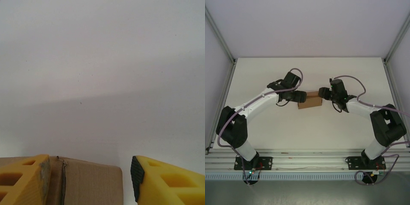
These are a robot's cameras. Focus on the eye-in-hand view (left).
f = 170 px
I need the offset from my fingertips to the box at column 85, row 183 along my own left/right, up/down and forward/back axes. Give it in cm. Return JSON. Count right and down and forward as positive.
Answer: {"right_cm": 0, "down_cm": 3, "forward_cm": 1}
